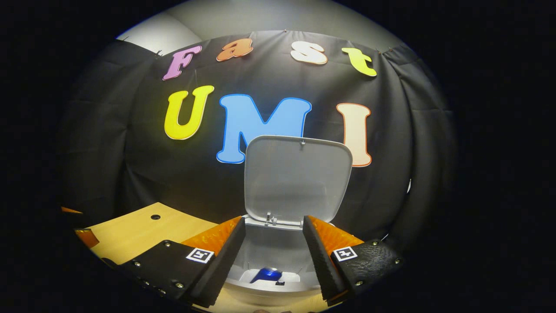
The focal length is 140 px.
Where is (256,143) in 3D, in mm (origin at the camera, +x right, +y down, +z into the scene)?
(-31, -33, 230)

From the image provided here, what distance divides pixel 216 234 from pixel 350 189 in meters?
0.538

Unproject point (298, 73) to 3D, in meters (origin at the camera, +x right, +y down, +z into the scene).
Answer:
(0.100, -0.421, 0.474)

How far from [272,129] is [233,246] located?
1.489 feet

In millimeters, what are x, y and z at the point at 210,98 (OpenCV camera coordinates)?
(-281, -307, 501)

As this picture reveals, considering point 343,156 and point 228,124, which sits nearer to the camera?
point 343,156

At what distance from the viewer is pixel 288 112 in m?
0.486

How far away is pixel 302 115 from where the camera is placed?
19.02 inches

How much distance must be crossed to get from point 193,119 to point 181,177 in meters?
0.304

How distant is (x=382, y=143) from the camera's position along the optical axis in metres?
0.464

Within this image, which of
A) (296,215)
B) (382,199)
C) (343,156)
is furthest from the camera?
(382,199)

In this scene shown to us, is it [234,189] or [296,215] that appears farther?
[234,189]

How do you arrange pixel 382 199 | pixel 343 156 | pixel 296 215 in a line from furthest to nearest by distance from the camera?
pixel 382 199, pixel 296 215, pixel 343 156

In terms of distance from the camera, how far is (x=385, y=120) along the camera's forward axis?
0.452 m

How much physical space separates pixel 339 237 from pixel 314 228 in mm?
29

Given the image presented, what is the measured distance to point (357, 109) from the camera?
464mm

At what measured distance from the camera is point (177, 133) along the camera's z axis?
50.9 cm

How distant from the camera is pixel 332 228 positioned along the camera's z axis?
107 millimetres

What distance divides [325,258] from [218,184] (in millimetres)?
538

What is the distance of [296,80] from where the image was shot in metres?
0.477

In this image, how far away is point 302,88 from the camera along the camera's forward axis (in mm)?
478

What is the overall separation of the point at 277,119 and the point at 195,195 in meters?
0.518

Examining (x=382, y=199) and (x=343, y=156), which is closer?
(x=343, y=156)
